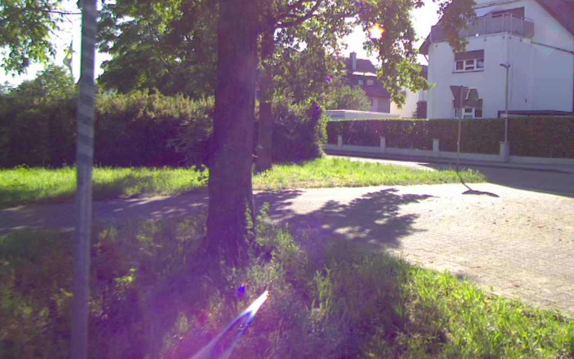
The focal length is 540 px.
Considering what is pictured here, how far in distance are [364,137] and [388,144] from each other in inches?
86.9

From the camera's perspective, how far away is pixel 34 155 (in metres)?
16.4

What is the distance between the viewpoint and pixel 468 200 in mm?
10302

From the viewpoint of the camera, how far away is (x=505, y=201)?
10.4 m

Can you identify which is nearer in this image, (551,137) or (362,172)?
(362,172)

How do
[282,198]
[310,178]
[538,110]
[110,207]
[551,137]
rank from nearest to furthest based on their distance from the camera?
1. [110,207]
2. [282,198]
3. [310,178]
4. [551,137]
5. [538,110]

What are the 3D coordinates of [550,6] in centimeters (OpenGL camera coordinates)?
(1464, 921, -2891)

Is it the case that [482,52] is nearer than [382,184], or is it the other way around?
[382,184]

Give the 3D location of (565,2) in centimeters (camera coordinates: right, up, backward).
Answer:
(1605, 974, -3000)

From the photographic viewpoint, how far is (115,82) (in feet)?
6.91

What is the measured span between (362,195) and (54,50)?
7.34 metres

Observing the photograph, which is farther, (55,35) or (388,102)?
(388,102)

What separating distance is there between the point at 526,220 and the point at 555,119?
60.2 ft

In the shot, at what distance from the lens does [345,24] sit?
628 inches

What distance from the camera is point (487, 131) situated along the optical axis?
26734 millimetres

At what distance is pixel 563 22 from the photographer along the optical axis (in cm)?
2893

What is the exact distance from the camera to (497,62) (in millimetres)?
29600

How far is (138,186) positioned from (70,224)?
3.15 meters

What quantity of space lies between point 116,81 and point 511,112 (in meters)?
30.4

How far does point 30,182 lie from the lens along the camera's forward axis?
10.1 m

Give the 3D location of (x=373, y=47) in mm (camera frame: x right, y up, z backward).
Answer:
(2623, 3841, -16046)

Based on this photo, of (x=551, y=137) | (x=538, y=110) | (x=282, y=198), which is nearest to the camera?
(x=282, y=198)

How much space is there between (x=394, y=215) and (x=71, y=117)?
13.1 meters
